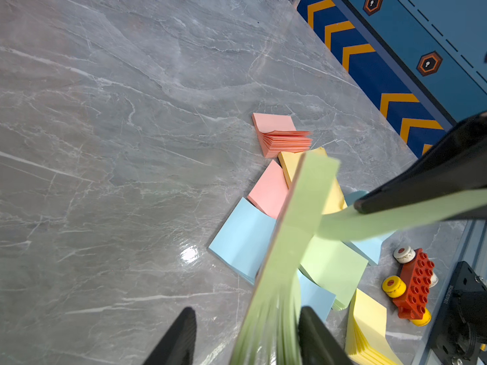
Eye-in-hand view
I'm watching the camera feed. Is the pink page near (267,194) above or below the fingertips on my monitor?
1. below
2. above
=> 2. above
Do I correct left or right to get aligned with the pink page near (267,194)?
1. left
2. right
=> 2. right
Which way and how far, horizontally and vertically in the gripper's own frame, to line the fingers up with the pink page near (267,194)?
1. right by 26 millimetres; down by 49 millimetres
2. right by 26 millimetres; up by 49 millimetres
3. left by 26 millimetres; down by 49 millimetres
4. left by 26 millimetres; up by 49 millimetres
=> 1. right by 26 millimetres; down by 49 millimetres
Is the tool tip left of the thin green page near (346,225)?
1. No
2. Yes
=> 2. Yes
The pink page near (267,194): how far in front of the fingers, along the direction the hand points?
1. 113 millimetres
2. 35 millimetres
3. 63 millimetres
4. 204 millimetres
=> 4. 204 millimetres
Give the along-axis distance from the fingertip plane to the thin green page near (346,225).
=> 19 millimetres
